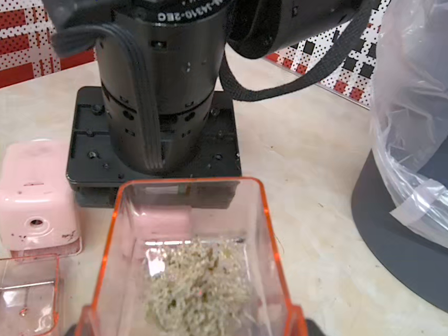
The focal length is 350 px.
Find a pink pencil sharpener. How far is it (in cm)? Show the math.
Position in the image: (34, 195)
Endpoints: (24, 142), (42, 254)
Apparent size = sqrt((42 - 24)**2 + (254 - 142)**2) = 113 px
Physical size ~ 8.3 cm
Depth = focal length * physical size / apparent size = 350 * 8.3 / 113 = 25.7 cm
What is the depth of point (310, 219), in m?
0.368
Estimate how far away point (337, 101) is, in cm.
58.3
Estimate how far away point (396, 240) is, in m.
0.315
